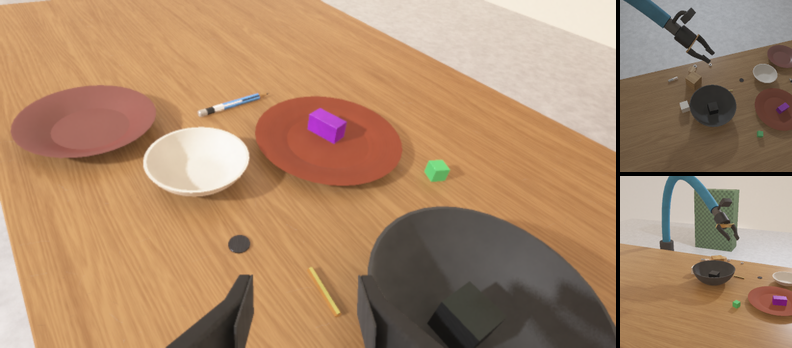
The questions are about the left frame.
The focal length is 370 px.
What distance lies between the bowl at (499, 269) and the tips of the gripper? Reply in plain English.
The distance separating the bowl at (499, 269) from the fingertips is 25.1 centimeters.
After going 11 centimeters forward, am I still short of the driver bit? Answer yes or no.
yes
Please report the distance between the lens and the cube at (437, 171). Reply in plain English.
From where the picture was taken, the cube at (437, 171) is about 43.9 centimeters away.
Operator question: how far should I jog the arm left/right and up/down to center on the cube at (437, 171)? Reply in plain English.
Before approaching the cube at (437, 171), the arm must first move 15.7 centimeters to the right and 0.2 centimeters up.
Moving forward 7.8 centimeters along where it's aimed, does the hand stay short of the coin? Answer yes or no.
yes
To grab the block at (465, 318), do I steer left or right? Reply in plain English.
To line up with the block at (465, 318), the gripper must shift right.
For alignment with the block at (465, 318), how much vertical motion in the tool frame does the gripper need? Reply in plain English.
In the gripper frame, the vertical correction needed to align with the block at (465, 318) is 7.8 centimeters down.
